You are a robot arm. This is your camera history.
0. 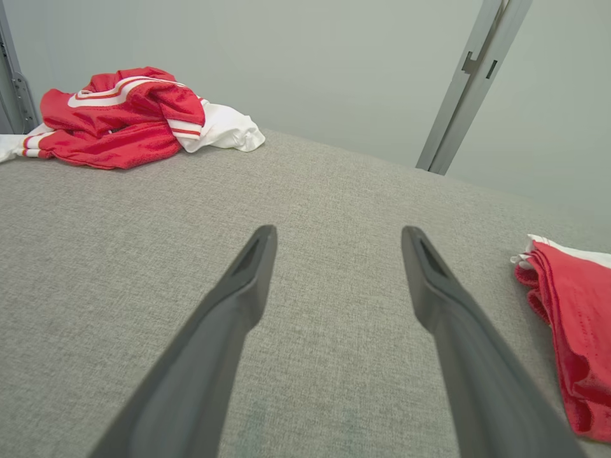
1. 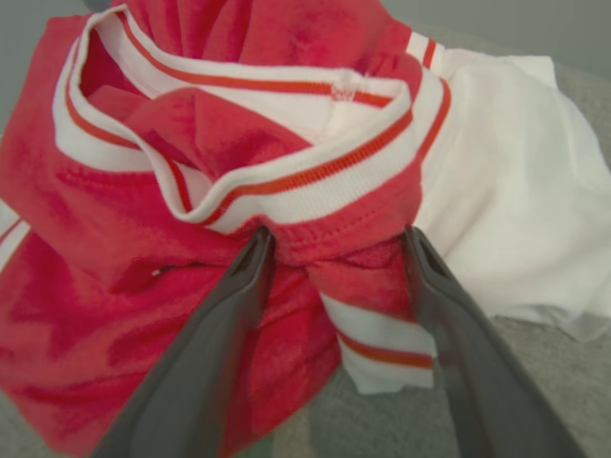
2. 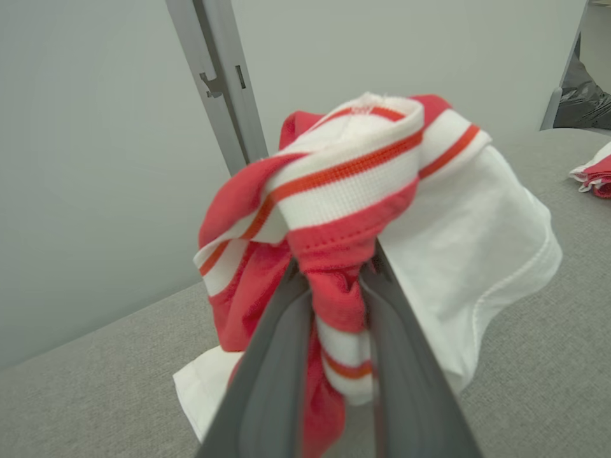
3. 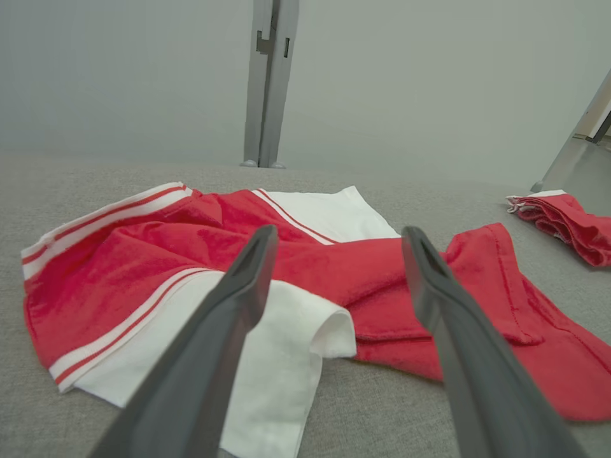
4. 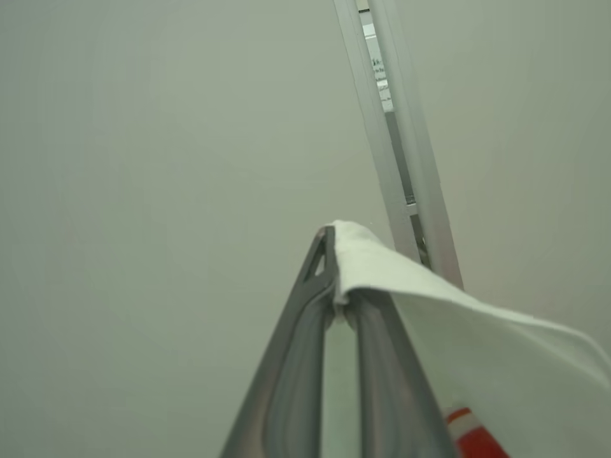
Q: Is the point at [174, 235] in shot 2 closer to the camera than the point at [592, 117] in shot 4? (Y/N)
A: N
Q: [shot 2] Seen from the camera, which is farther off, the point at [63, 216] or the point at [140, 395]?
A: point at [63, 216]
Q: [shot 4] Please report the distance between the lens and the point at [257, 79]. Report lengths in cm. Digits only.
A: 41.5
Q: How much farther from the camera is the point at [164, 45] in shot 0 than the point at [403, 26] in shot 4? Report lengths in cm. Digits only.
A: 23.1
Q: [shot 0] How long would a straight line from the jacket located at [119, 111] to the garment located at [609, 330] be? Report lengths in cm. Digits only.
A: 44.4
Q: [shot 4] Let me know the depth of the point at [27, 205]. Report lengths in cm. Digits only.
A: 42.0
